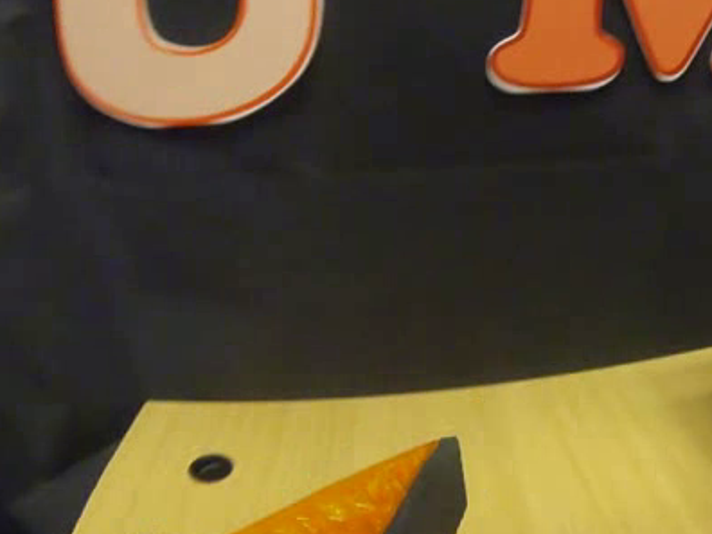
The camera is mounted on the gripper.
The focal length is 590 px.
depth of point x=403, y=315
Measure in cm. Roughly 60.9cm.
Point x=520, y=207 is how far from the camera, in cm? Roughly 54.1cm.
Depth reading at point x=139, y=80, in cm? Roughly 51.4cm.
